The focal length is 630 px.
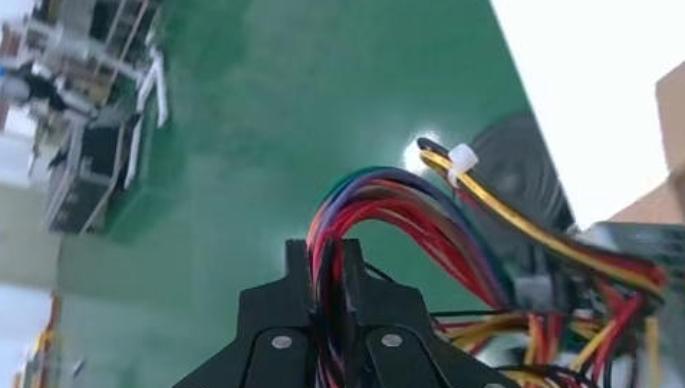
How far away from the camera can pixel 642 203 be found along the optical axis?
1.771ft

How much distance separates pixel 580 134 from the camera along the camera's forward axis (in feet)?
2.98

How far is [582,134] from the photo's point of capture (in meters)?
0.91

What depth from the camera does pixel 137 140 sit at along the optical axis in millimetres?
5491

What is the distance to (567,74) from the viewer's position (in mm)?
974

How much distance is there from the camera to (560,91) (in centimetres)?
97.9

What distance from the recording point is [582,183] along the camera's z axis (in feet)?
2.88

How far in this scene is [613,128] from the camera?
86.4 centimetres
